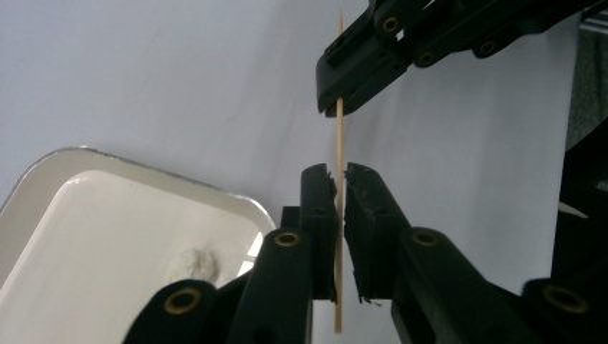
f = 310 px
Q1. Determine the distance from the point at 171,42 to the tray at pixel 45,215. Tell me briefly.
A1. Roughly 0.133 meters.

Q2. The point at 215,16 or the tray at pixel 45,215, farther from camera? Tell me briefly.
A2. The point at 215,16.

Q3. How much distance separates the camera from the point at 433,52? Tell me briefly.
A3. I'd estimate 0.119 meters.

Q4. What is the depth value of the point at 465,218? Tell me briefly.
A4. Somewhere near 0.163 meters.

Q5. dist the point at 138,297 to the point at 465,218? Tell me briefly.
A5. The distance is about 0.175 meters.

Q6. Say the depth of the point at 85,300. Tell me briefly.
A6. The camera is 0.161 meters from the point at 85,300.

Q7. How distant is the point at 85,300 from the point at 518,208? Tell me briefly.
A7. They're about 0.232 meters apart.

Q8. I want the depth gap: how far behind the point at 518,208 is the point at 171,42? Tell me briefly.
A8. It's 0.051 meters farther away.

